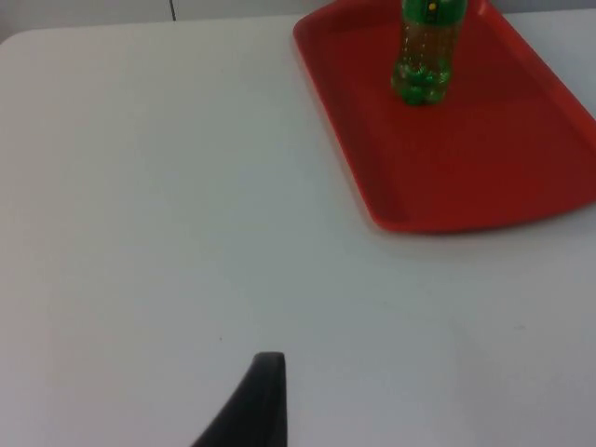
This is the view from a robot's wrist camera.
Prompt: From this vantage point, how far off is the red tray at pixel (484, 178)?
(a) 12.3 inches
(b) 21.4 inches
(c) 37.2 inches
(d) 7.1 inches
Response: (b) 21.4 inches

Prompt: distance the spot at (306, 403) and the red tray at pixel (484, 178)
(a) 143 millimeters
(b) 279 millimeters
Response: (b) 279 millimeters

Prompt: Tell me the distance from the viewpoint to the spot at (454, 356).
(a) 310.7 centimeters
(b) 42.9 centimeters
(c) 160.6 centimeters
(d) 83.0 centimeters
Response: (b) 42.9 centimeters

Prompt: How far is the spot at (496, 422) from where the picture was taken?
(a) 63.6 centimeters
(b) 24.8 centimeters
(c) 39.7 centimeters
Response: (c) 39.7 centimeters

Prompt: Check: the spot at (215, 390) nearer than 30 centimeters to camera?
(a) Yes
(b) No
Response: (b) No

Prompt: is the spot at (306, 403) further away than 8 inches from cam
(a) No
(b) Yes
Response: (b) Yes

